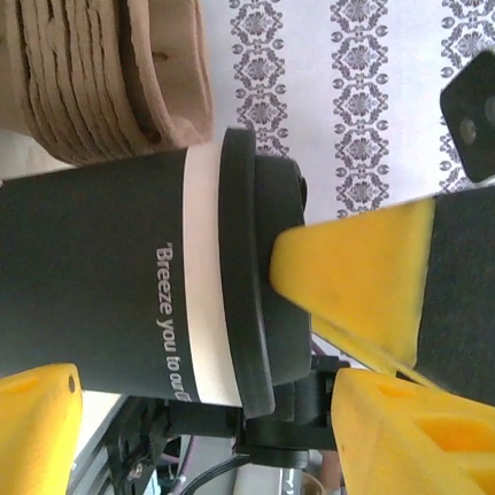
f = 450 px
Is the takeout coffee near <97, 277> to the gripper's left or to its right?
left
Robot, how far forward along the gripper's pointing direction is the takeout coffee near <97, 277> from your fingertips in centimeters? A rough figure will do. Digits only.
3
